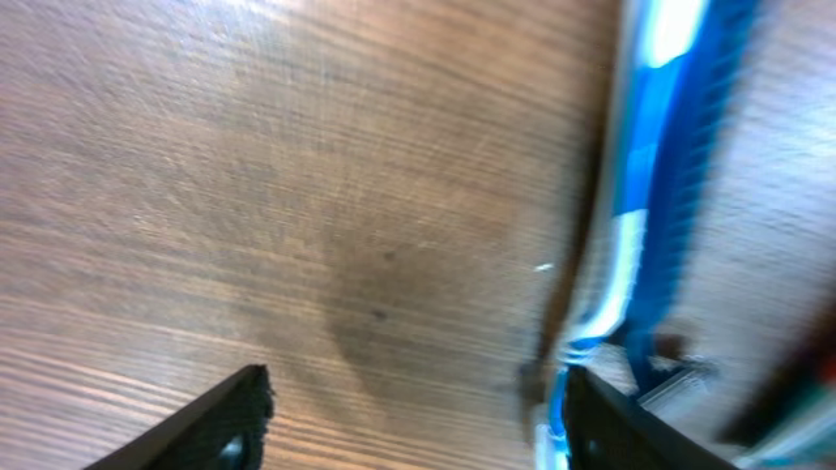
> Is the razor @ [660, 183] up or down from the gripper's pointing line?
Up.
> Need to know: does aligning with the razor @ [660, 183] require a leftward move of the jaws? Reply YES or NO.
NO.
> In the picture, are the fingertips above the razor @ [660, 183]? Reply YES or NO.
NO.
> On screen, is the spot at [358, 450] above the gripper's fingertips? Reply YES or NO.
NO.
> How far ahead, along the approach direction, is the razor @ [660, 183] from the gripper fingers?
0.8 inches.
